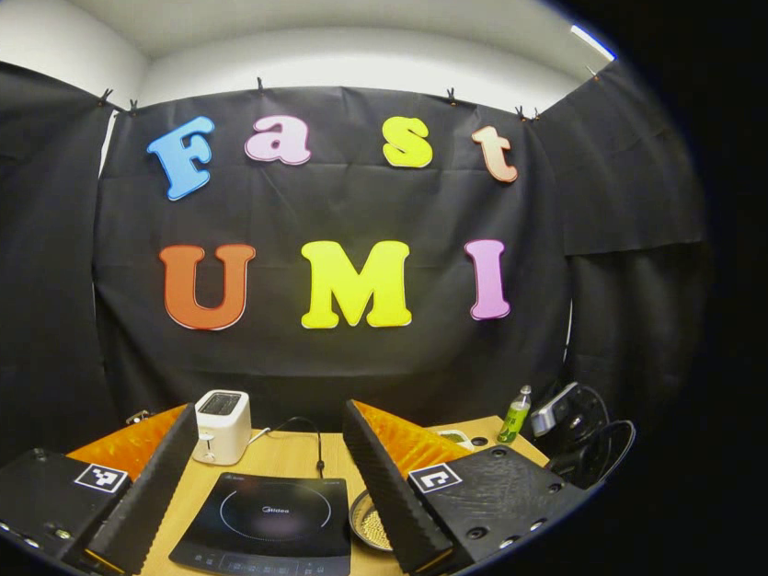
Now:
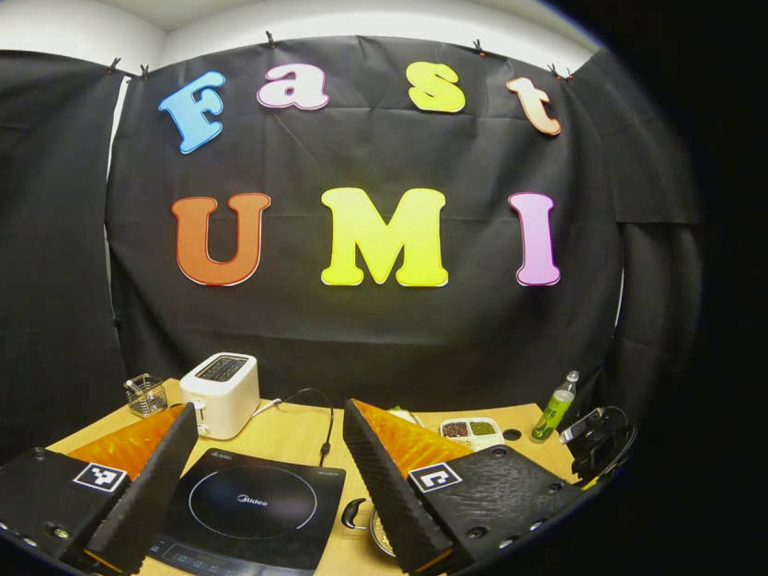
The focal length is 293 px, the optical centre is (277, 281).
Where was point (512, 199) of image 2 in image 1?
[468, 246]
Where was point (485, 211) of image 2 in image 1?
[443, 258]
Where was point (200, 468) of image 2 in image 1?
[221, 488]
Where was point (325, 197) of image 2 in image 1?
[305, 250]
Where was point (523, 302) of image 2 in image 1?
[478, 333]
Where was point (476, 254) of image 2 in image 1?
[436, 296]
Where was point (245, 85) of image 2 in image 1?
[233, 133]
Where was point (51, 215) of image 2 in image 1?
[42, 253]
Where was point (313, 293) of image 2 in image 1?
[294, 336]
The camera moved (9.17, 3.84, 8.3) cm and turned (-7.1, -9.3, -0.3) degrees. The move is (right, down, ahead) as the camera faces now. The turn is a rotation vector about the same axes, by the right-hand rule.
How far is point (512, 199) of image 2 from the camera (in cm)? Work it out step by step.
Same point in image 1: (468, 246)
Lens distortion: too large to triangulate
Depth by eye ≈ 57.5 cm
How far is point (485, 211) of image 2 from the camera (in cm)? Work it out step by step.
Same point in image 1: (443, 258)
Lens distortion: too large to triangulate
Depth by eye ≈ 61.4 cm
